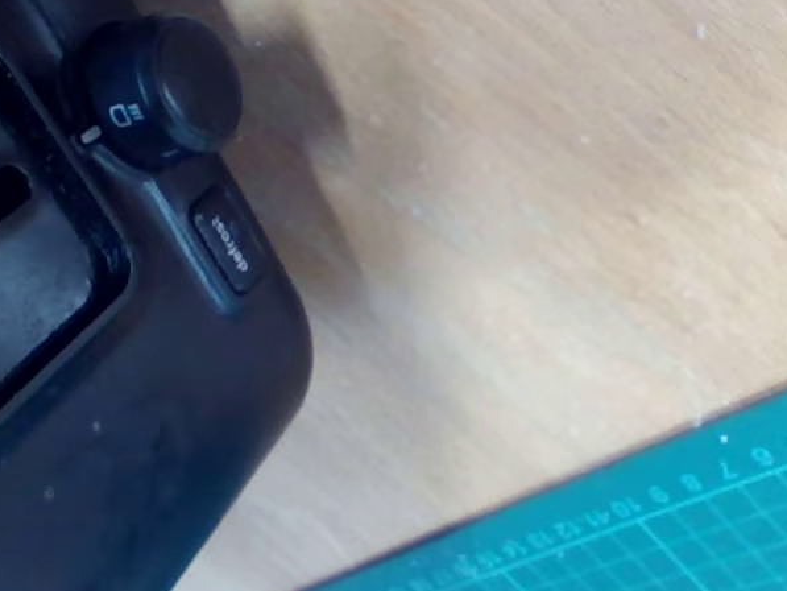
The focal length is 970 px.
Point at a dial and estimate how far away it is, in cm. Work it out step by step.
Position in the image: (154, 90)
Edges: (87, 110), (233, 70)
Size in pixels = √((233 − 87)² + (110 − 70)²) = 151 px
True size ≈ 3.7 cm
Distance from the camera = focal length × true size / size in pixels = 970 × 3.7 / 151 = 23.8 cm
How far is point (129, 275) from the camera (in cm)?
23.8
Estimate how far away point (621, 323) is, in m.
0.31
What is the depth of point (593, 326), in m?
0.31
